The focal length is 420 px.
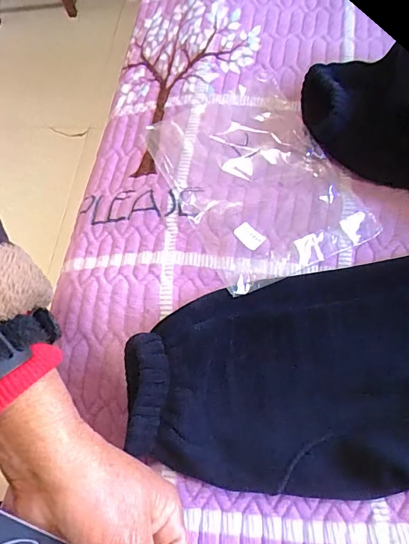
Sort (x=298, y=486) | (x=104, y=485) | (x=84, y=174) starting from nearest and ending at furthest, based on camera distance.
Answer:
1. (x=104, y=485)
2. (x=298, y=486)
3. (x=84, y=174)

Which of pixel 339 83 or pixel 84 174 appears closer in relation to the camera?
pixel 339 83

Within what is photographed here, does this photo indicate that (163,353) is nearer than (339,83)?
Yes

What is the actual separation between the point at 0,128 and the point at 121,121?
114.8cm

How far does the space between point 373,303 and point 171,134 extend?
12.05 inches

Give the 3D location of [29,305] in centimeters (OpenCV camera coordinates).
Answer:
(-10.0, 1.9, 24.0)

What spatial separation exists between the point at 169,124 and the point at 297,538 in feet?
1.479

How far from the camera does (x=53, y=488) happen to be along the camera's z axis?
0.711ft

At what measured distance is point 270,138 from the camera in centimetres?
48.3

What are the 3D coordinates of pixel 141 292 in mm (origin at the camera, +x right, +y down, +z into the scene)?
(-67, 22, 447)

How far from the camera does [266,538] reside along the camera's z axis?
36.1 cm

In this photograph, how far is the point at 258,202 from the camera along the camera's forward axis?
47.5 cm

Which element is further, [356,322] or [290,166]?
[290,166]

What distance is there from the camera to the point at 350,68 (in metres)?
0.464

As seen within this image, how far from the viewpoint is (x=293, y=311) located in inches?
16.54

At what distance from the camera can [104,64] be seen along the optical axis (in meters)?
1.368

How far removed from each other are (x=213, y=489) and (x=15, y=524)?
20.1 cm

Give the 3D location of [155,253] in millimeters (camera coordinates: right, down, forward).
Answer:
(-55, -21, 474)

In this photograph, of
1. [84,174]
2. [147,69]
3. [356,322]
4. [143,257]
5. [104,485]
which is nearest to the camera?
[104,485]

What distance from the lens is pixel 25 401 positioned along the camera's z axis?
0.224 metres

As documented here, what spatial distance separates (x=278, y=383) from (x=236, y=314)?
0.074m

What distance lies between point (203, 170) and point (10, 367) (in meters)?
0.334

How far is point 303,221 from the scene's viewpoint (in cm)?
45.9
